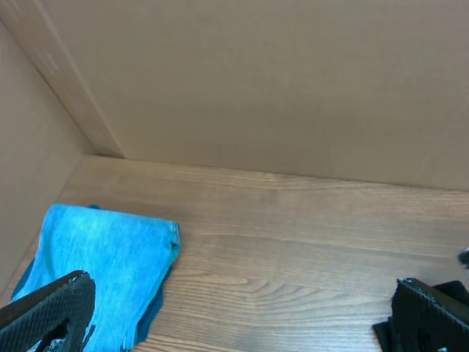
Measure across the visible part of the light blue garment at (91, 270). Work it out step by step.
True size ≈ 21.6 cm
Edges: (38, 249), (153, 296)
Size in the image = √((153 − 38)² + (296 − 249)²) = 124 px
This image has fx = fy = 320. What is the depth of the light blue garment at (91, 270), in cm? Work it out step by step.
Distance = focal length × true size ÷ size in the image = 320 × 21.6 ÷ 124 = 55.7 cm
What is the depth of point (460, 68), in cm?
47.1
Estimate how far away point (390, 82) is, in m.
0.506
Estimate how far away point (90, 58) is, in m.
0.556
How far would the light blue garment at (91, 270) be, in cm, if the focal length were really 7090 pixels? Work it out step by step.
Distance = focal length × true size ÷ size in the image = 7090 × 21.6 ÷ 124 = 1235.0 cm
